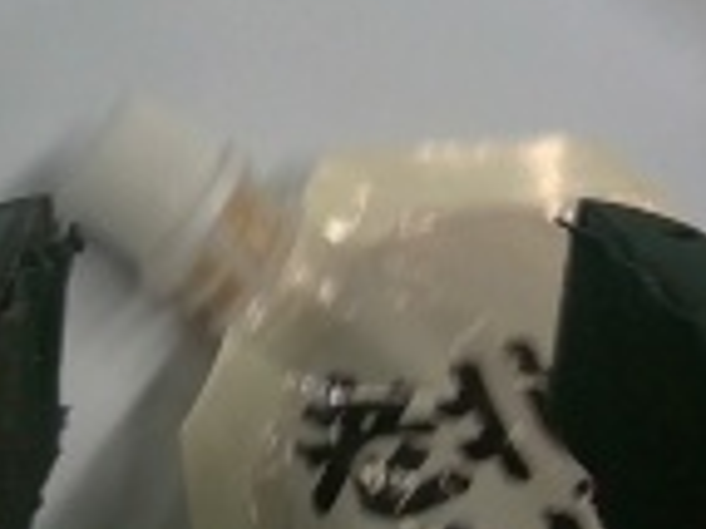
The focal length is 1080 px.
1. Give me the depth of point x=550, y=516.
Close to 5.2 inches.
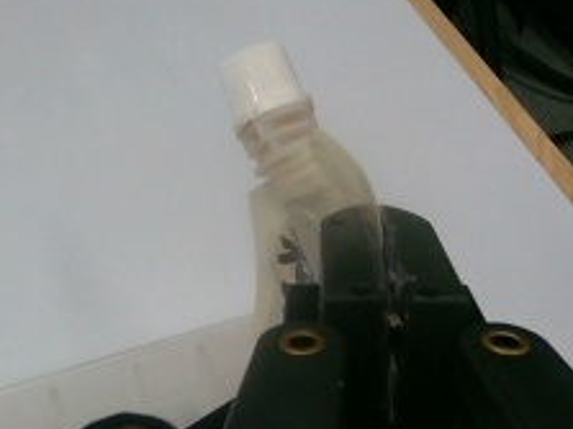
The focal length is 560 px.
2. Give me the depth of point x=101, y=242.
Close to 11.2 inches.
